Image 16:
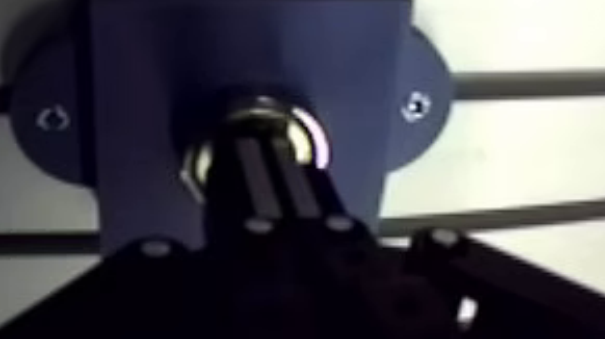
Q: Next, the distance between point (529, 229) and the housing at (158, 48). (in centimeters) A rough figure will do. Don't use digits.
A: fifteen centimetres
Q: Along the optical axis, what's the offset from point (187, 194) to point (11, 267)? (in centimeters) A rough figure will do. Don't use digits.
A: three centimetres
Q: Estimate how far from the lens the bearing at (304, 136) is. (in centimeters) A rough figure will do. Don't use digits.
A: nineteen centimetres
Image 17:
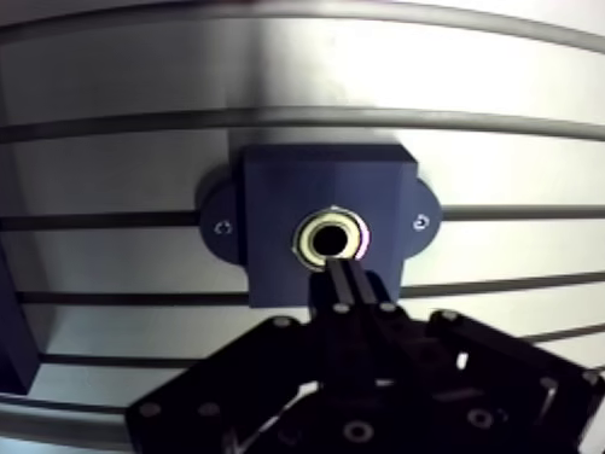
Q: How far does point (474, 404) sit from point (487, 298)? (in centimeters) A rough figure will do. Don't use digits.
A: twenty centimetres
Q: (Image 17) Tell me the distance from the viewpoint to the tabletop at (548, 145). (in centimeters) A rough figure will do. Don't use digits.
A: twenty-two centimetres
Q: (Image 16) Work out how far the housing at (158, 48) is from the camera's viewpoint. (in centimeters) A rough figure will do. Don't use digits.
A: eighteen centimetres
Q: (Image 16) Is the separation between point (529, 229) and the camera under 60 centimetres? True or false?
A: true
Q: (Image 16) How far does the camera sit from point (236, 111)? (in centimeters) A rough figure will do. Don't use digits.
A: eighteen centimetres
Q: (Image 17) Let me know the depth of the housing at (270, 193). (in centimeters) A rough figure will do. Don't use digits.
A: twenty centimetres
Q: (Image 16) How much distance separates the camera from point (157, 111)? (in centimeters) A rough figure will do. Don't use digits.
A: eighteen centimetres
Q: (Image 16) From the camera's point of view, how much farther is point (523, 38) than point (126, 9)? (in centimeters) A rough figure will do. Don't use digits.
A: five centimetres
